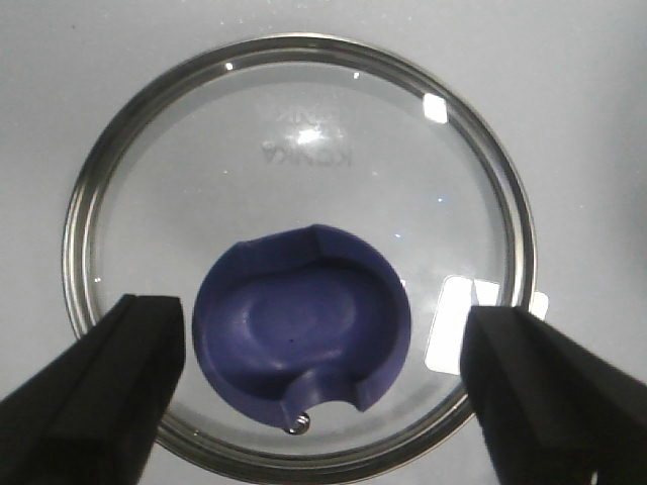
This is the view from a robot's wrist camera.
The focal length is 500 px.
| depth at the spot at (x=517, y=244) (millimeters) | 193 |
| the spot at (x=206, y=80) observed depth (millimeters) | 179 |
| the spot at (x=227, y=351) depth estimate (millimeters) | 141 |
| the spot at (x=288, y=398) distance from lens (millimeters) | 142 |
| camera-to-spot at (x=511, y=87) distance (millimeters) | 185 |
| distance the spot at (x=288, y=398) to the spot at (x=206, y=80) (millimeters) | 112 |
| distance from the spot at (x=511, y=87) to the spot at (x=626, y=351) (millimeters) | 117 |
